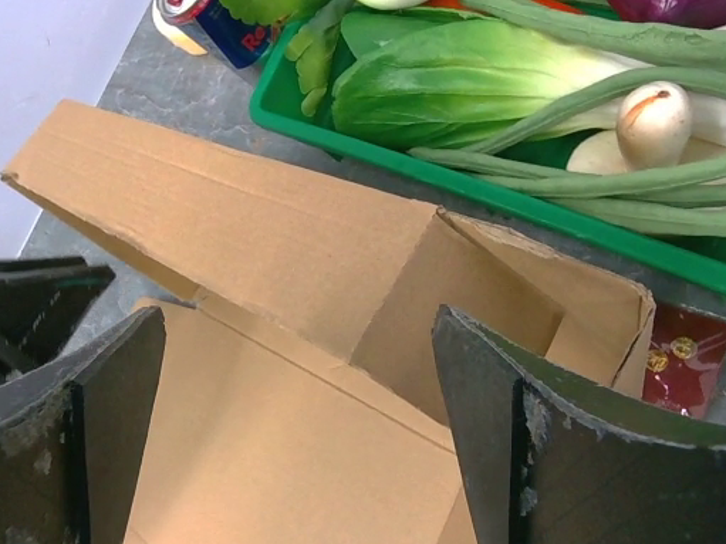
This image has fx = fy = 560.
From the small red packet at [691, 341], the jaws are off to the left as seen in the photo.
In this photo, the way the can at [188, 4] must go, left or right, to reach the small red packet at [691, 341] is right.
The paper box at [301, 470] sits, compared with the can at [188, 4], to the right in the photo.
